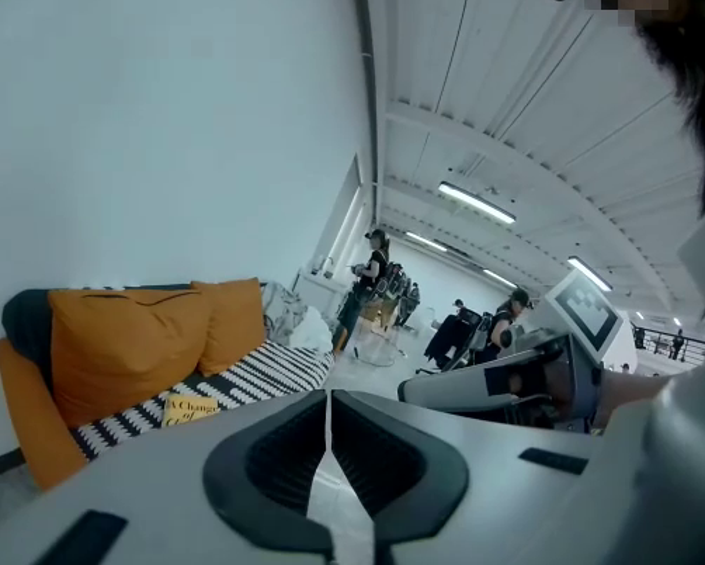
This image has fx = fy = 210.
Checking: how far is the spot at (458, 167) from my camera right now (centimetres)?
The camera is 272.8cm from the spot at (458, 167).
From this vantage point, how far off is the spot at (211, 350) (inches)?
Its depth is about 27.3in.
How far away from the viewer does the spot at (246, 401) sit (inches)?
Its depth is about 25.9in.
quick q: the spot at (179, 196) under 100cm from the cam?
yep
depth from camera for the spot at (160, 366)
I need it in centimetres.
42.2cm, roughly.
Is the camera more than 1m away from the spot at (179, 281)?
nope
